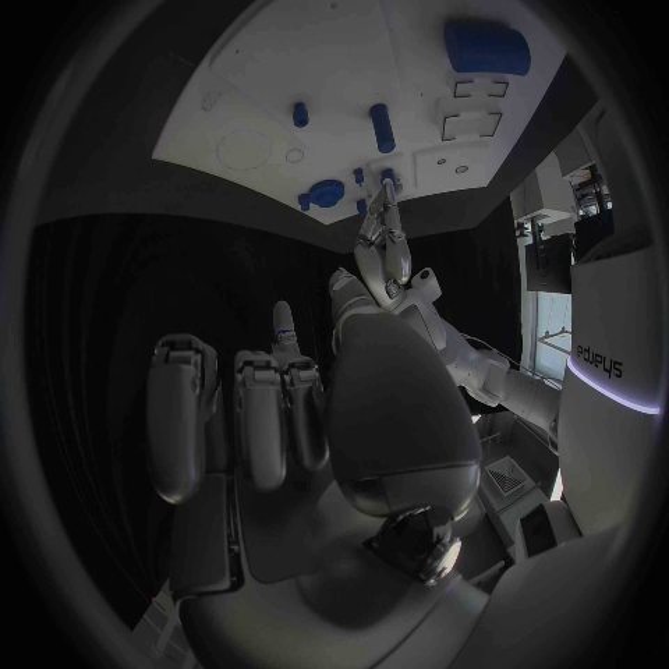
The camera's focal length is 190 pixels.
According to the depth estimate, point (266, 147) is 16.4 centimetres from the camera.
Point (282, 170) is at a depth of 21.4 centimetres.
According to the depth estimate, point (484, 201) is 33.4 centimetres from the camera.
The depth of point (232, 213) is 28.8 centimetres.
